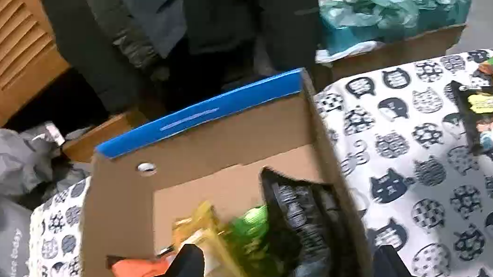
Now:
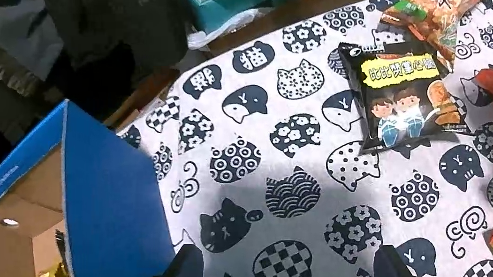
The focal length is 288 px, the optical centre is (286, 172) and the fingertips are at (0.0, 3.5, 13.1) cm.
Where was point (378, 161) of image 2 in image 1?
[477, 160]
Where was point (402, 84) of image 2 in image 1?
out of view
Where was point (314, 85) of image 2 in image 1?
[436, 105]
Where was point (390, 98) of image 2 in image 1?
[486, 121]
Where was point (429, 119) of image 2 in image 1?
out of view
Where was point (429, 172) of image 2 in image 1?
out of view
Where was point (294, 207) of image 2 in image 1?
[432, 180]
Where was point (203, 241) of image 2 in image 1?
[372, 195]
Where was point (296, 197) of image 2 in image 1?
[432, 174]
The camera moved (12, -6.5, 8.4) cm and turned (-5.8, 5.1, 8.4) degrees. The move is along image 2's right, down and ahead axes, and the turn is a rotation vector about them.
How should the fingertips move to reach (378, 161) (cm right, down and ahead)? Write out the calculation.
In image 1: (477, 160)
Lens distortion: too large to triangulate
Depth ~ 21.3 cm
Right of the camera ~ 7.1 cm
Down from the camera ~ -0.8 cm
Offset = (right, down, depth) - fingertips = (7.1, -0.8, 21.3) - (0.0, 3.5, 13.1) = (7.1, -4.3, 8.2) cm
Would the fingertips close on that exact spot? no
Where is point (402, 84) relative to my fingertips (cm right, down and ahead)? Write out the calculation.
In image 1: out of view, so can't triangulate
Depth ~ 20.1 cm
Right of the camera ~ 8.9 cm
Down from the camera ~ -6.8 cm
Offset = (right, down, depth) - fingertips = (8.9, -6.8, 20.1) - (0.0, 3.5, 13.1) = (8.9, -10.3, 7.0) cm
Would the fingertips close on that exact spot? no
